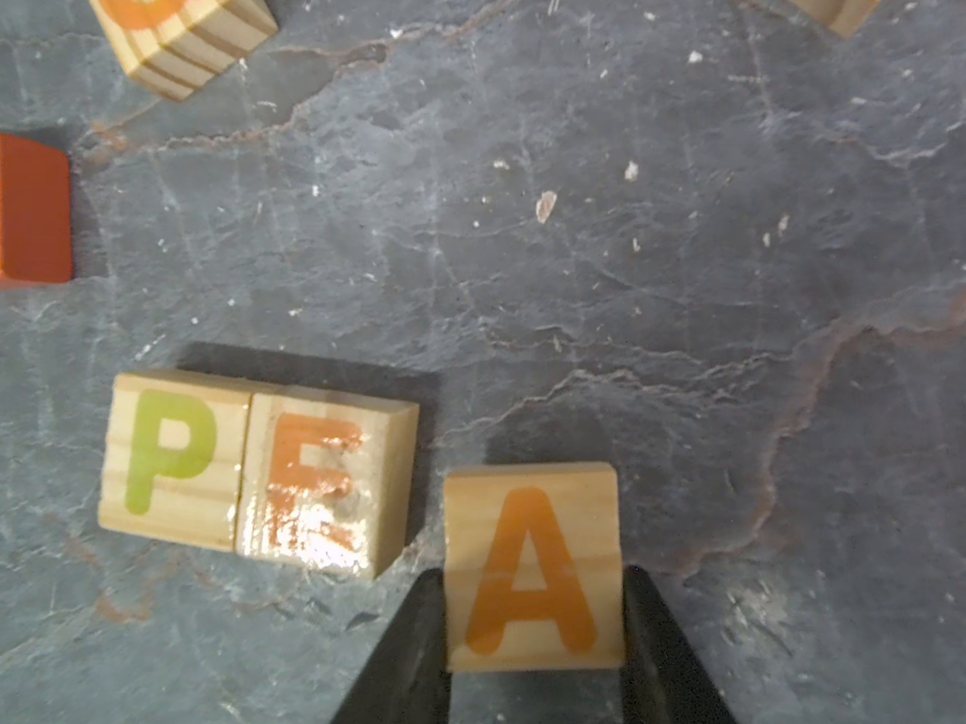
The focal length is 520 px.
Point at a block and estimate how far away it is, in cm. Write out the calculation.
Position in the image: (532, 571)
Opposite edges: (445, 569), (621, 564)
Size in pixels = √((621 - 445)² + (569 - 564)²) = 176 px
True size ≈ 3.1 cm
Distance = focal length · true size / size in pixels = 520 · 3.1 / 176 = 9.2 cm
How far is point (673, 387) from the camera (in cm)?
10.8
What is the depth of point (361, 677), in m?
0.07
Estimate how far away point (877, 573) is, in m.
0.10
